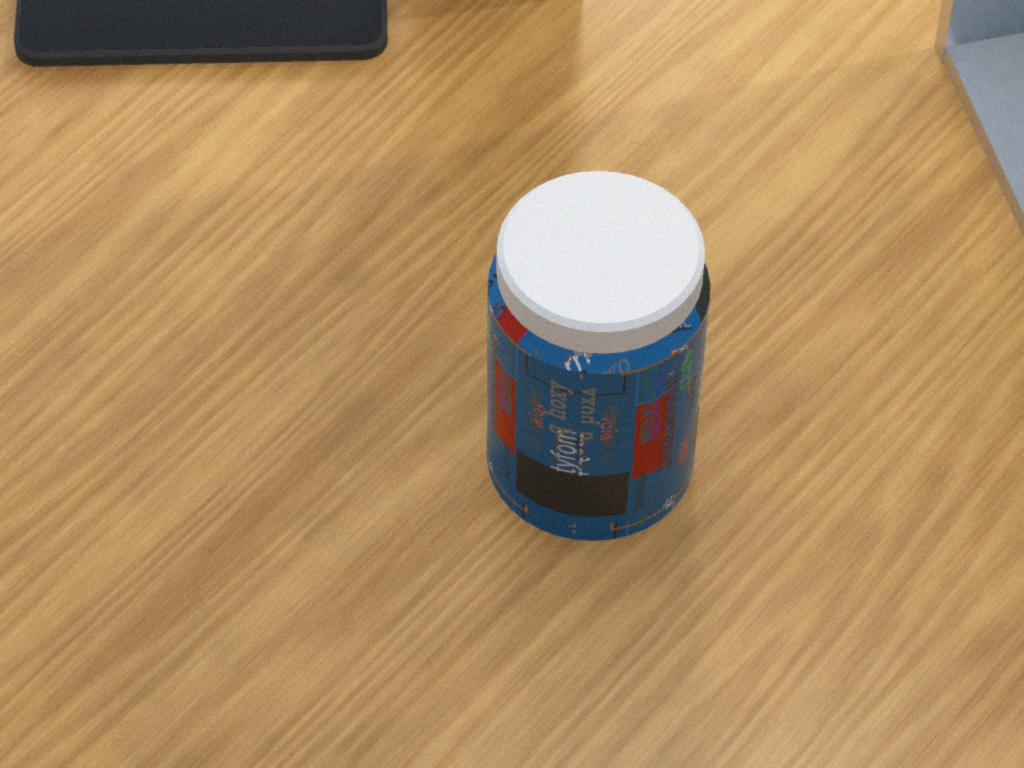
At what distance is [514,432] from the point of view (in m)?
1.034

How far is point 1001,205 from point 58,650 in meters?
0.389

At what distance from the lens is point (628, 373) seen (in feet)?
3.250

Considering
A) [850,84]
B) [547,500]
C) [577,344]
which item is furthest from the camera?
[850,84]

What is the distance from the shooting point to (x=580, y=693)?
1035mm

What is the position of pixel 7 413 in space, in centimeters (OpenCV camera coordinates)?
(-17.8, 1.0, 110.2)

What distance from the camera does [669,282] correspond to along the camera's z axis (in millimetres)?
986

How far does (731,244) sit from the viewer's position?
3.778ft

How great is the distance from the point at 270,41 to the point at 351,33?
0.103 feet

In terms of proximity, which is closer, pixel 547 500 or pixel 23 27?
pixel 547 500

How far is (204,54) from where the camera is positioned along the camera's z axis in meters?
1.197

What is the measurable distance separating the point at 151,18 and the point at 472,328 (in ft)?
0.629

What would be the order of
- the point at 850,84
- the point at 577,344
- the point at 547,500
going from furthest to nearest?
the point at 850,84 → the point at 547,500 → the point at 577,344

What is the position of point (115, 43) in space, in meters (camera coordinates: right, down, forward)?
(-0.153, -0.131, 1.198)

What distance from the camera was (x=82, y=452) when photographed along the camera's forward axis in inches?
42.99

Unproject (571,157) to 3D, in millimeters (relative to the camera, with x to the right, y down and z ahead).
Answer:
(22, -86, 1176)

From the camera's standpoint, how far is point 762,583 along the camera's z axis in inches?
41.80

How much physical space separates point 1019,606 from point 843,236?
0.557 feet

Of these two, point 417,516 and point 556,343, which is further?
point 417,516

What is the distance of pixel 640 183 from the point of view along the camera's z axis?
3.315 feet

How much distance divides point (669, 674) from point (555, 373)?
0.384 feet

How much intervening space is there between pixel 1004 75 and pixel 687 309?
258 millimetres

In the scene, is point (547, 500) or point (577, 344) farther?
point (547, 500)
